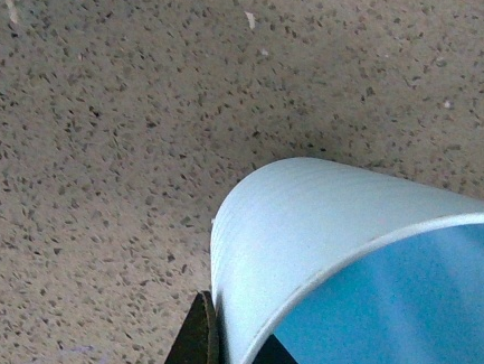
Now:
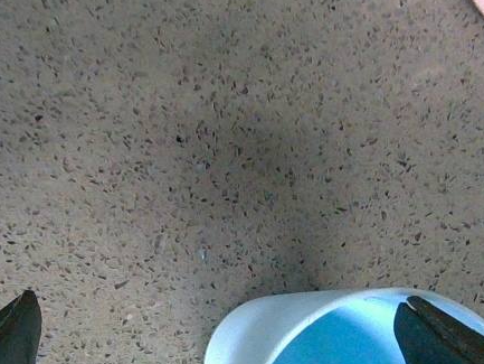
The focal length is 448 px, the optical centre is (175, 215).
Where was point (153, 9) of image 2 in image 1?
[474, 82]
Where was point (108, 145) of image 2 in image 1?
hidden
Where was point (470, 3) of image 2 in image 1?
out of view
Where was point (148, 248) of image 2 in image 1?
hidden
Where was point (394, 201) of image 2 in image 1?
out of view
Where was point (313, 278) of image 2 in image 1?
out of view
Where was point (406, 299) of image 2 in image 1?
on the gripper
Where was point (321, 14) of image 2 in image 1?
out of view
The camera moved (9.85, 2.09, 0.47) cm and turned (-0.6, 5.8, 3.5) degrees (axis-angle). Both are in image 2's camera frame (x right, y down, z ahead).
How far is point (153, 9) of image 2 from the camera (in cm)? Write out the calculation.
Same point in image 1: (474, 82)
Lens distortion: small
Without the rotation = (474, 82) rotated by (0.6, -5.8, -3.5) degrees = (405, 69)
Parallax in x = 405 - 153 = 252 px
Pixels from centre = 405 - 175 = 230 px
Depth = (focal length × move right - pixels from centre × move ahead) / parallax = (448 × 9.85 - 230 × 0.47) / 252 = (4412.8 - 108.1) / 252 = 4304.7 / 252 = 17.1 cm
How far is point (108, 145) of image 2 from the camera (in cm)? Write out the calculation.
Same point in image 1: hidden, so can't triangulate
Estimated depth ≈ 16.8 cm
